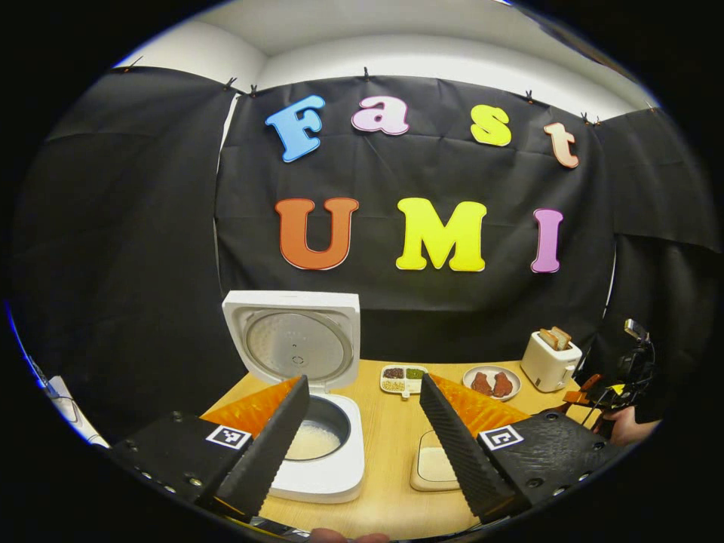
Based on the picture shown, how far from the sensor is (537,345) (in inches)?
22.46

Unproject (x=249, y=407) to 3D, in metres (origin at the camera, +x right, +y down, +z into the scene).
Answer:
(-0.057, 0.076, 0.092)

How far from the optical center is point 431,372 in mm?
708

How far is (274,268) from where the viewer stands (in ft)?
3.050

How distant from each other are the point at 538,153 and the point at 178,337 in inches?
65.36

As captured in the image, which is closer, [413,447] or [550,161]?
[413,447]

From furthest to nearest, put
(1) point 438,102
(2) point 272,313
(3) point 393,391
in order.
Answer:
(1) point 438,102
(3) point 393,391
(2) point 272,313

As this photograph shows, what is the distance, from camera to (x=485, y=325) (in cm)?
86.2

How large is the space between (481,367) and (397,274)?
1.603 ft

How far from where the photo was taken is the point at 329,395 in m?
0.439

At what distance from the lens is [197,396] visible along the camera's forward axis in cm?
71.7

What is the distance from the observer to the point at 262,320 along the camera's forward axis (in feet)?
1.211

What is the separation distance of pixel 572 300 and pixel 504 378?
1.915 feet

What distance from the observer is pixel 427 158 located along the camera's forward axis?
795mm

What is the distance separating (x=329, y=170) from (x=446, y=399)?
3.053 ft

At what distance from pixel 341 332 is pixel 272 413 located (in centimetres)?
29.1

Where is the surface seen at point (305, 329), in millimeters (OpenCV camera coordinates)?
(-94, 108, 378)

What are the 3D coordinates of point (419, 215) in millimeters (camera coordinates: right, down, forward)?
(208, -233, 836)

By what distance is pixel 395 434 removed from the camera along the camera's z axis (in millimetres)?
435

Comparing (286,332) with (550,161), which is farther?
(550,161)

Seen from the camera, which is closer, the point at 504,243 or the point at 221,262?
the point at 504,243

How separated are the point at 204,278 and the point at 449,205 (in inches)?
39.84

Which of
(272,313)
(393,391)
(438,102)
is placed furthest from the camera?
(438,102)
